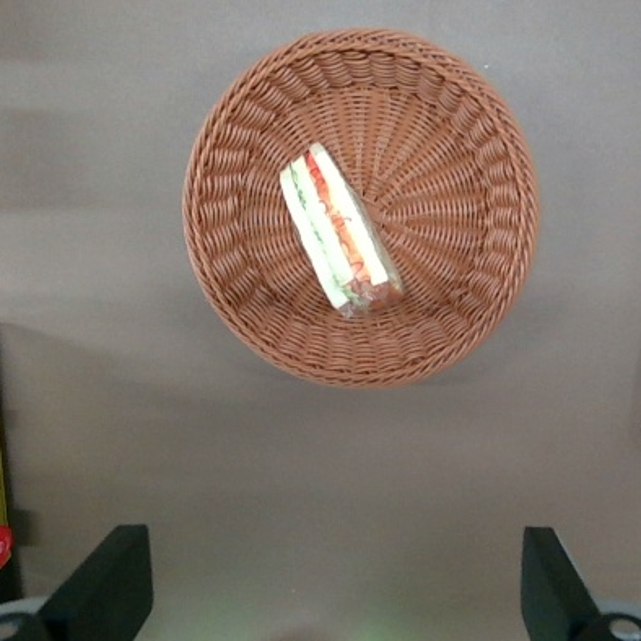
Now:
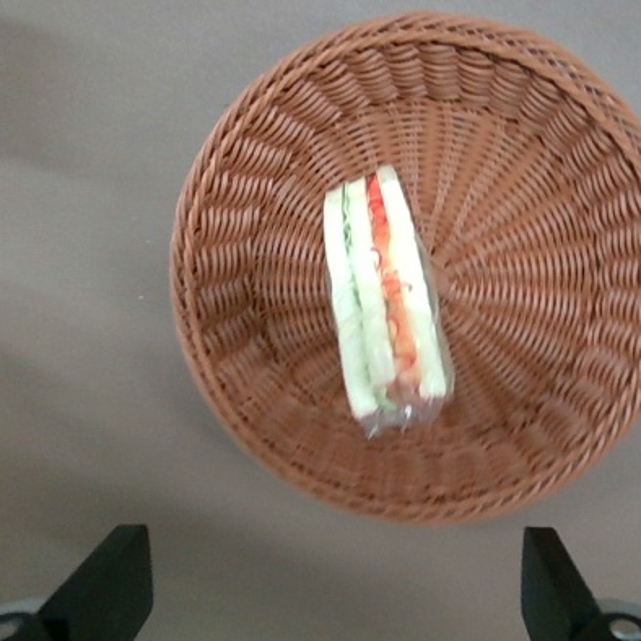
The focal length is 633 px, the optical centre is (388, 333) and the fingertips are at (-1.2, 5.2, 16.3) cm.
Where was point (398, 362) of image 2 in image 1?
[354, 268]
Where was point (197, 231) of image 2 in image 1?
[200, 222]
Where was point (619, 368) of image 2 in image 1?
[509, 239]
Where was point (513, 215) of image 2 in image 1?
[411, 153]
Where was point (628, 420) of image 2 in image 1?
[524, 272]
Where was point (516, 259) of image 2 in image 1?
[422, 183]
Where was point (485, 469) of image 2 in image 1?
[441, 333]
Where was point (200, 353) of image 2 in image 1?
[225, 305]
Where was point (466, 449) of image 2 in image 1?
[425, 325]
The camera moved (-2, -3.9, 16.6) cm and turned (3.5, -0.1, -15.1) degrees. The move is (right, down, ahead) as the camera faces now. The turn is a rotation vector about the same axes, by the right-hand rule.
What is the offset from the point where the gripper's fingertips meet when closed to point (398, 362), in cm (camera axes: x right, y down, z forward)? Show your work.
In image 1: (354, 268)
Lens distortion: small
Corrected for the turn = (354, 268) rotated by (-3.5, 0.1, 15.1) degrees = (368, 300)
Shift in y = 300 - 362 = -62 px
Pixels from centre = 300 - 333 = -33 px
Depth = (focal length · move down - pixels from centre · move ahead) / shift = (633 · (-3.9) - (-33) · 16.6) / (-62) = (-2468.7 - (-547.8)) / (-62) = -1920.9 / (-62) = 31.0 cm
Right of the camera = (x - centre x) · depth / focal length = (398 - 388) · 31.0 / 633 = 0.5 cm
Down from the camera = (y - centre y) · depth / focal length = (362 - 333) · 31.0 / 633 = 1.4 cm
From the fingertips = (right, down, depth) - fingertips = (0.5, 1.4, 31.0) - (-1.2, 5.2, 16.3) = (1.7, -3.8, 14.7) cm
Would closing now pinch that exact spot? no
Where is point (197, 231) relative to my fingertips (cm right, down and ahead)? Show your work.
In image 1: (200, 222)
Lens distortion: small
Corrected for the turn = (200, 222) rotated by (-3.5, 0.1, 15.1) degrees = (233, 217)
Shift in x = 233 - 197 = 36 px
Pixels from centre = 233 - 388 = -155 px
Depth = (focal length · move right - pixels from centre · move ahead) / shift = (633 · (-2) - (-155) · 16.6) / 36 = (-1266 - (-2573)) / 36 = 1307 / 36 = 36.3 cm
Right of the camera = (x - centre x) · depth / focal length = (197 - 388) · 36.3 / 633 = -11.0 cm
Down from the camera = (y - centre y) · depth / focal length = (231 - 333) · 36.3 / 633 = -5.8 cm
From the fingertips = (right, down, depth) - fingertips = (-11.0, -5.8, 36.3) - (-1.2, 5.2, 16.3) = (-9.8, -11.0, 20.0) cm
Would closing now pinch that exact spot? no
